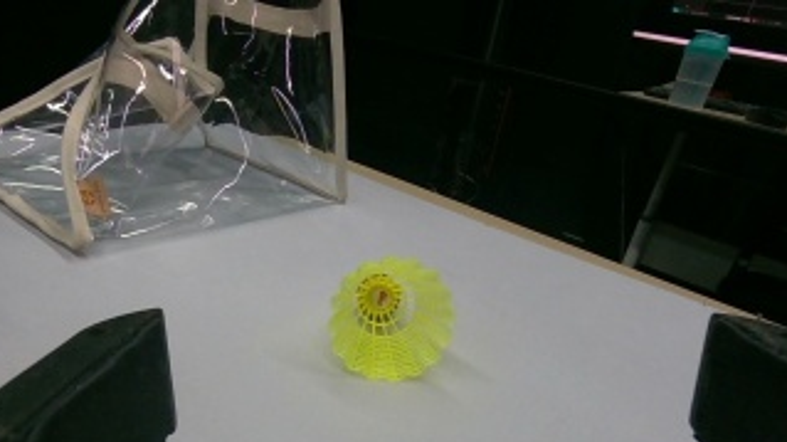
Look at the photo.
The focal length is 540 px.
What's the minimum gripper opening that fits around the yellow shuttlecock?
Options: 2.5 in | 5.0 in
2.5 in
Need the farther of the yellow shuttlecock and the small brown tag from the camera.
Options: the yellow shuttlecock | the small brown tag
the small brown tag
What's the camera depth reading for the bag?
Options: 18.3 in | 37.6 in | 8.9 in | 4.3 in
18.3 in
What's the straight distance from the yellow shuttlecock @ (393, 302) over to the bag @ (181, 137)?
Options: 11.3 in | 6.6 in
11.3 in
